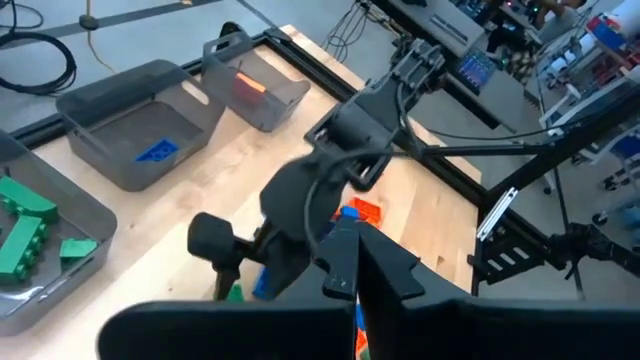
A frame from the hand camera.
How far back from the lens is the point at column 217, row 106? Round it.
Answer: 54 centimetres
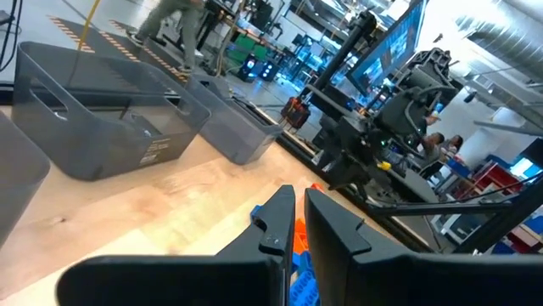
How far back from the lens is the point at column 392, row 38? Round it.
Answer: 128 centimetres
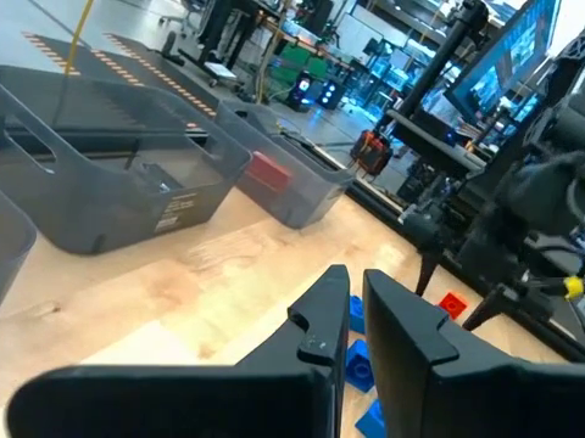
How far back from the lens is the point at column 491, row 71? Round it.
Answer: 131 centimetres
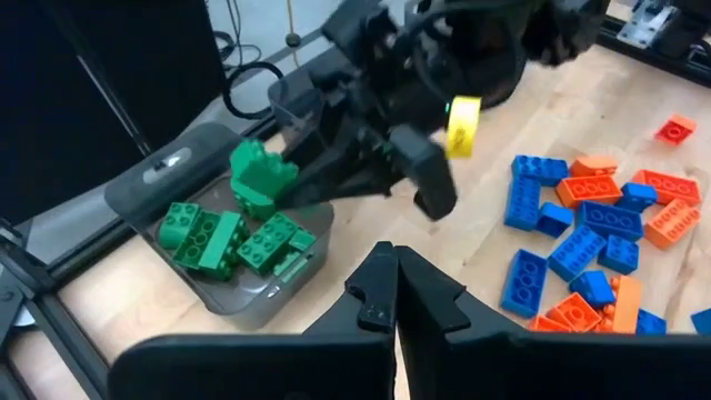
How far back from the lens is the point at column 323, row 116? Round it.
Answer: 28 centimetres
